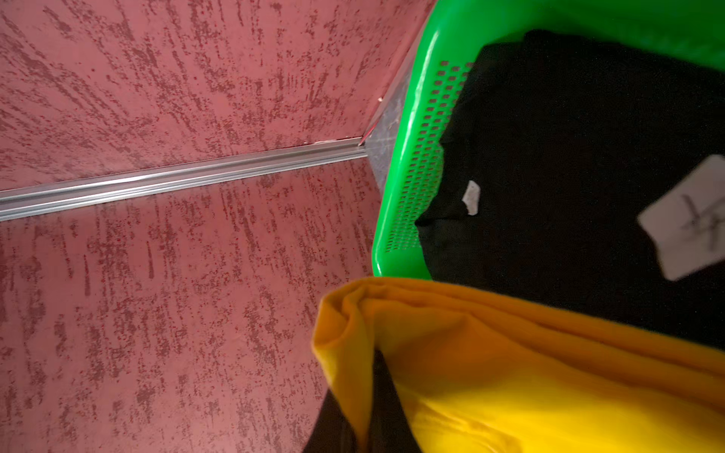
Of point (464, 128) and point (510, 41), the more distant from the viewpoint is point (464, 128).
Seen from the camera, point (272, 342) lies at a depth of 48.4 cm.
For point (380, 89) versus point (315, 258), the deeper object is point (315, 258).
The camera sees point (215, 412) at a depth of 43.3 cm.
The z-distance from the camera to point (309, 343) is 50.3 cm.
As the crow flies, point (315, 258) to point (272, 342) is 17.3 cm.
